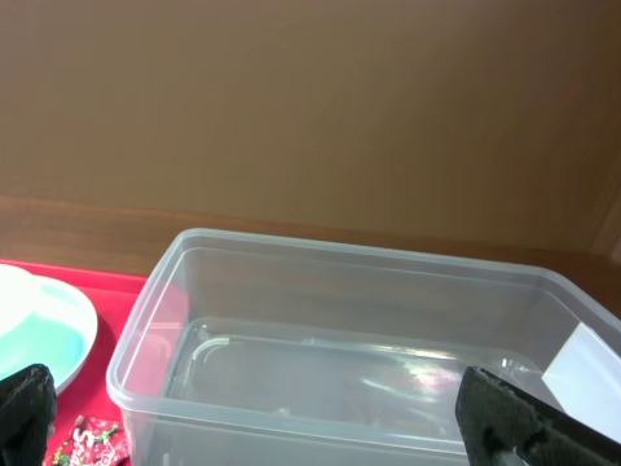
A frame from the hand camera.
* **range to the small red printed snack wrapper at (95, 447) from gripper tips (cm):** 22
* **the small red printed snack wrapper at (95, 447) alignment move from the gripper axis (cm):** 10 left and 16 down
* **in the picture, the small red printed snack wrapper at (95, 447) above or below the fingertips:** below
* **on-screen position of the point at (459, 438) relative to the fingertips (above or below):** below
